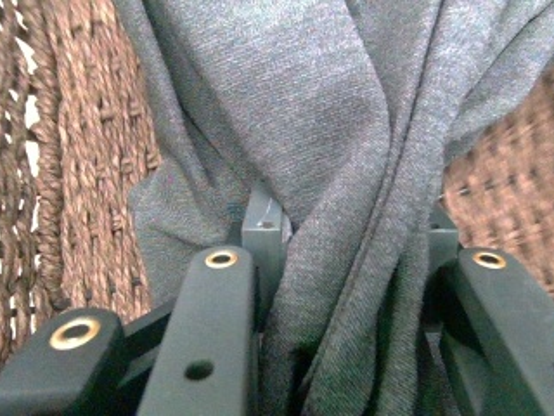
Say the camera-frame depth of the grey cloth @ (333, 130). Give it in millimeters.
It's roughly 89mm from the lens.
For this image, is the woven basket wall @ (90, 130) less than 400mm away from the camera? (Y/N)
Y
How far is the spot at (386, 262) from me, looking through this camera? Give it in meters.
The camera is 0.074m from the spot at (386, 262).
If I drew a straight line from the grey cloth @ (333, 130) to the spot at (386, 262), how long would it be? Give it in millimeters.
I get 34mm.
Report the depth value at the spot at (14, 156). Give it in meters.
Roughly 0.170m.
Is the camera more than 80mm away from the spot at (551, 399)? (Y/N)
N
